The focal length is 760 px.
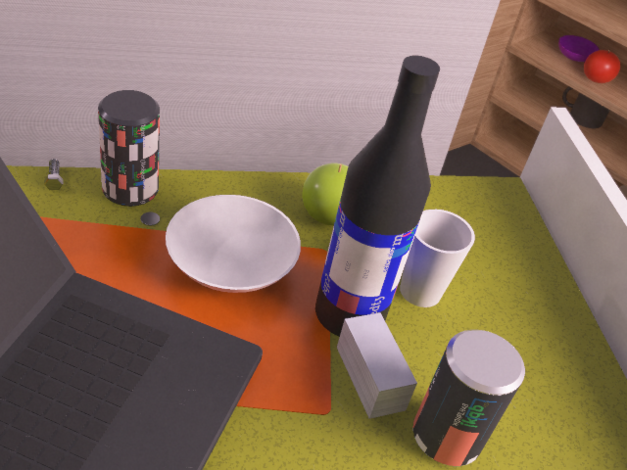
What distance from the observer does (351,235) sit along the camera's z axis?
693 mm

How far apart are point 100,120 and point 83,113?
37.1 centimetres

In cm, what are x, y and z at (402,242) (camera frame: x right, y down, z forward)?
(8.1, 0.7, 69.3)

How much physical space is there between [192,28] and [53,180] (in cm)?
34.1

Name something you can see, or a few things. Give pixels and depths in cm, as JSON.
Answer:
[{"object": "bowl", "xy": [232, 243], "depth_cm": 84.9}, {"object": "block", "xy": [375, 365], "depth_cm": 70.5}, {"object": "can", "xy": [129, 147], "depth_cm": 81.0}, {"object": "bottle", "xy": [379, 207], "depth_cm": 65.7}]

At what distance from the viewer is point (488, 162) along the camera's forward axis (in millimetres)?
2101

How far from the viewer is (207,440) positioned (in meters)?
0.657

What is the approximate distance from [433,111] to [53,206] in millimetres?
652

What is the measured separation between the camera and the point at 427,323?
2.673 feet

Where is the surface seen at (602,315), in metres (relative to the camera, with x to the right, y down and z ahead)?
(0.321, 0.090, 0.858)

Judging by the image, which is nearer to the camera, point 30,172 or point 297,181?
point 30,172

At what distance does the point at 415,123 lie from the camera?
62.5cm

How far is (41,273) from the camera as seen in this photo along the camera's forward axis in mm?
733

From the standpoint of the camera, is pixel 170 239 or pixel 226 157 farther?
pixel 226 157

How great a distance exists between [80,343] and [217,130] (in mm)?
572

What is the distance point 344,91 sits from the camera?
1192mm

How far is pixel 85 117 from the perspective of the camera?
3.782 ft
